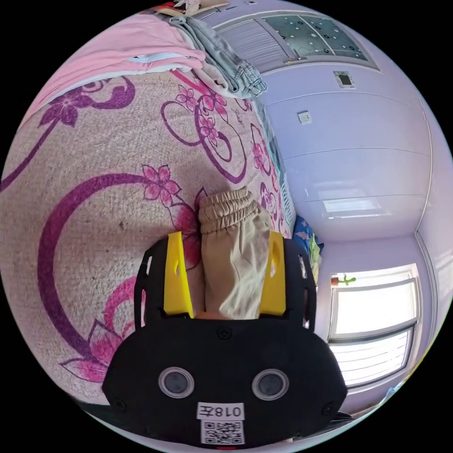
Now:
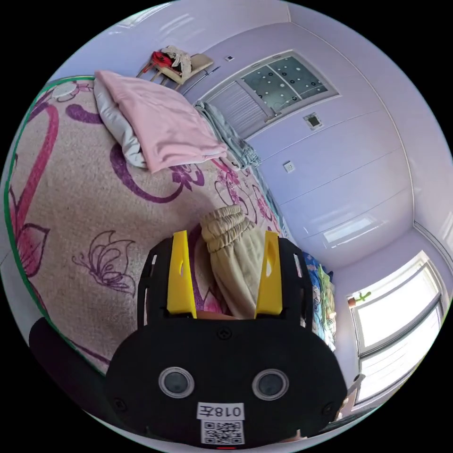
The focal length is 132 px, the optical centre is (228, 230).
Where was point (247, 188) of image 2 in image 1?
[241, 125]
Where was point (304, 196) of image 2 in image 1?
[315, 155]
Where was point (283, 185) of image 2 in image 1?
[293, 136]
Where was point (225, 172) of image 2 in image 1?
[199, 93]
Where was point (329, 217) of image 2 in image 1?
[336, 187]
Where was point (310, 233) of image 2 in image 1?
[311, 198]
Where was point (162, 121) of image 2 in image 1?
out of view
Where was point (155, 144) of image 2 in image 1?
out of view
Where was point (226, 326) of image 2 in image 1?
on the gripper
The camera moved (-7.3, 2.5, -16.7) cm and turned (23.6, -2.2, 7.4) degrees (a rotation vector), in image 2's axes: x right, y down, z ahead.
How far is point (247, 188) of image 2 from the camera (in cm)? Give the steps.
Same point in image 1: (241, 125)
Lens distortion: too large to triangulate
Estimated depth ≈ 64.0 cm
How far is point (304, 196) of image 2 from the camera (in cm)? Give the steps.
Same point in image 1: (315, 155)
Lens distortion: too large to triangulate
Estimated depth ≈ 136.9 cm
